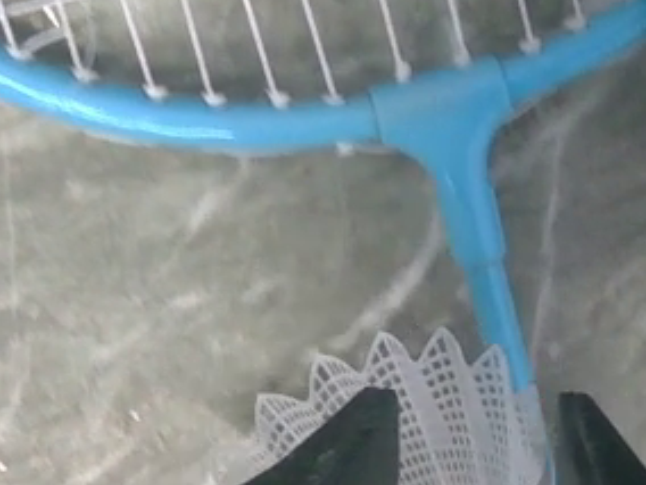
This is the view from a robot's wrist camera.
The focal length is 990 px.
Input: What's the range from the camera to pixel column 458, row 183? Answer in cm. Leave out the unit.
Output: 15.6
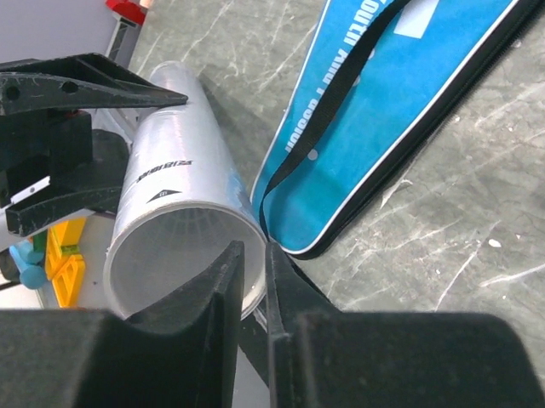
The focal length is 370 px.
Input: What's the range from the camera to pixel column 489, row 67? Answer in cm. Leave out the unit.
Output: 26.7
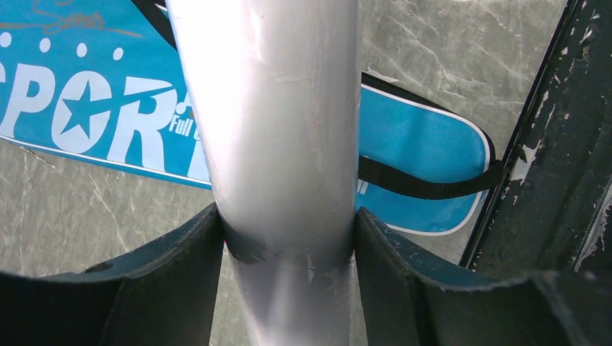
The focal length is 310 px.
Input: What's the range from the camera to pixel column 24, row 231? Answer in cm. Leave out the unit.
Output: 41.5
